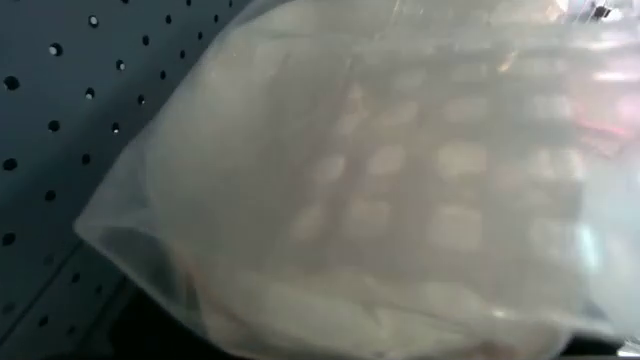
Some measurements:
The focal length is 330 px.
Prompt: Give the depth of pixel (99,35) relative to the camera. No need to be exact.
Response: ~18 centimetres

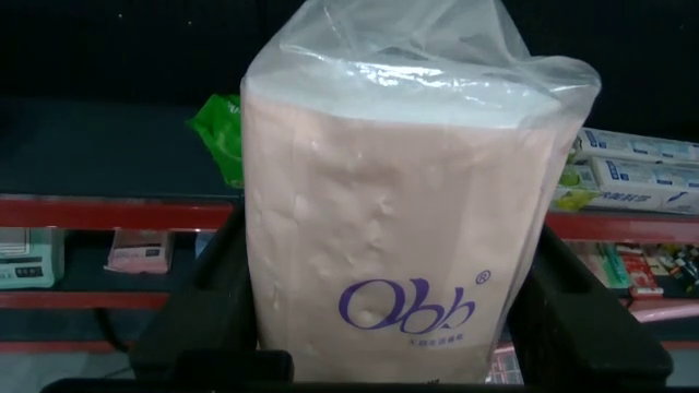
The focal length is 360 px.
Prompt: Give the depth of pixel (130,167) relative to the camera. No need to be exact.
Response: ~43 centimetres

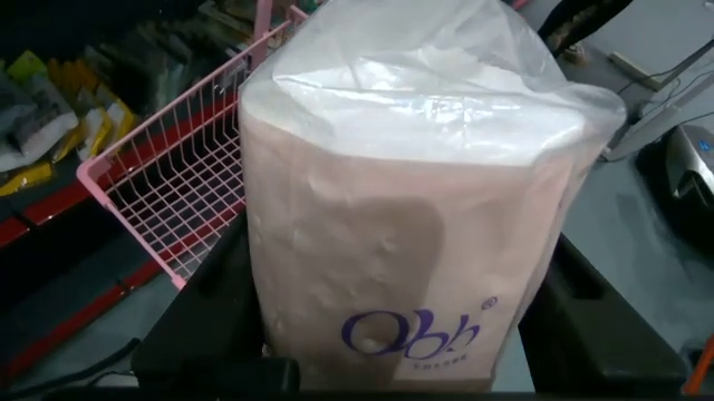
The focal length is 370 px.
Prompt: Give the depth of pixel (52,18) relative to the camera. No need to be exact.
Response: ~78 centimetres

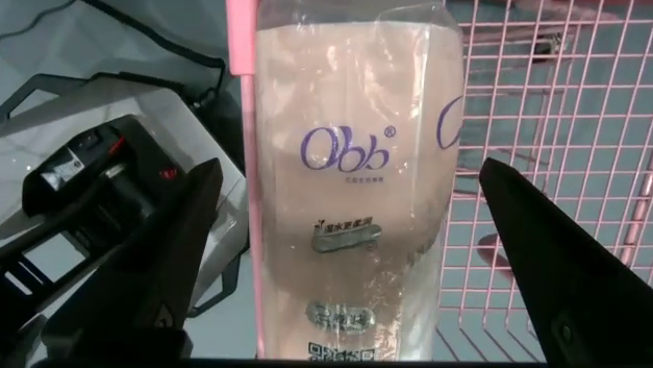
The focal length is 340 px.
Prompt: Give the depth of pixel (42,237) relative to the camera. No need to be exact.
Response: ~57 centimetres

